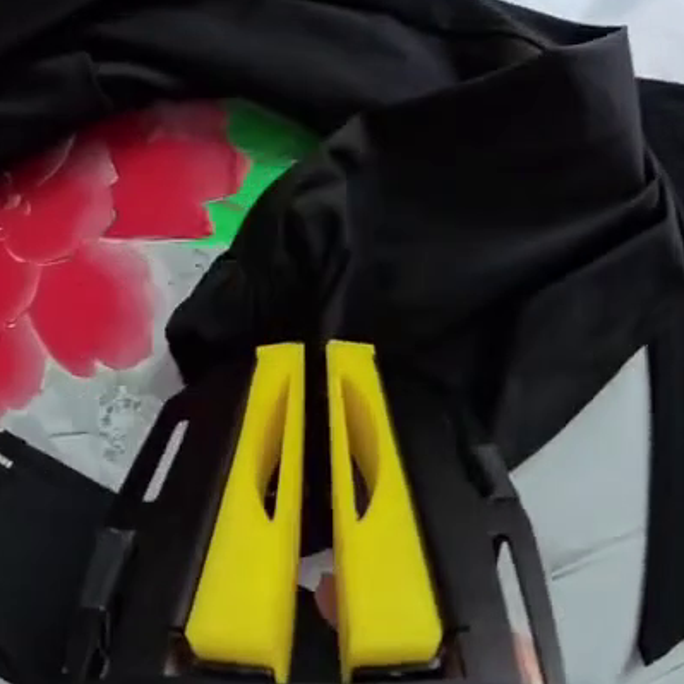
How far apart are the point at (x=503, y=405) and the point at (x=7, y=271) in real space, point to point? 0.226 m
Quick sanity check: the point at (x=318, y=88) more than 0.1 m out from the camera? yes
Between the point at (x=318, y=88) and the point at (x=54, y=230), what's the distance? 0.132 m
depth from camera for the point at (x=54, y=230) 0.188 m
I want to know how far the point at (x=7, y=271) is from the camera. 0.184 m
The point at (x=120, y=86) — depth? 0.183 m
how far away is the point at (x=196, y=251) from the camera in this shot 0.196 m
